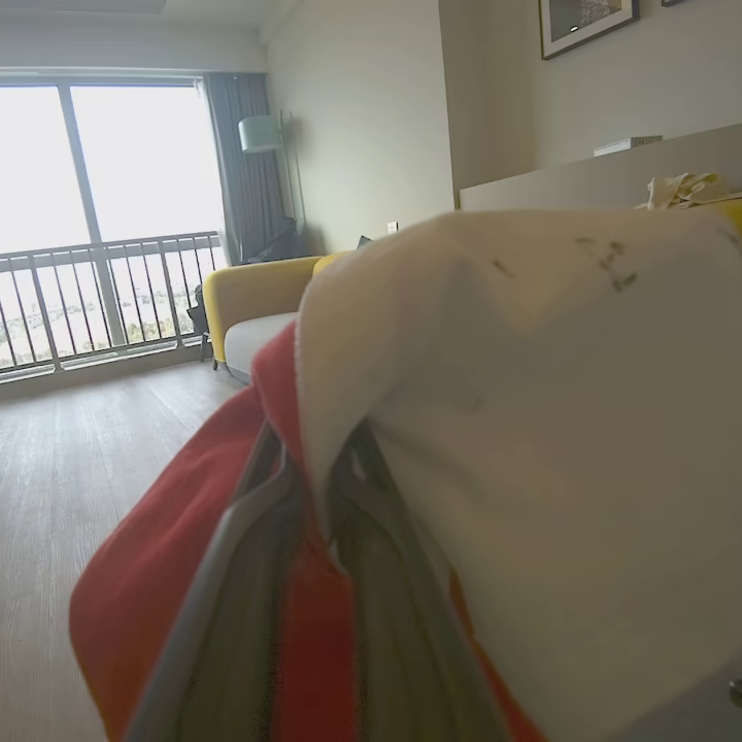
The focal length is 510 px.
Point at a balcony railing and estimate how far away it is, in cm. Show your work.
Position in the image: (47, 307)
Edges: (74, 246), (88, 360)
Apparent size = sqrt((88 - 74)**2 + (360 - 246)**2) = 115 px
True size ~ 69.2 cm
Depth = focal length * true size / apparent size = 510 * 69.2 / 115 = 306.9 cm
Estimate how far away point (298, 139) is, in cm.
288.4
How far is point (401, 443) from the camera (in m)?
0.08
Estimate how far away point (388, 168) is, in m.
2.29
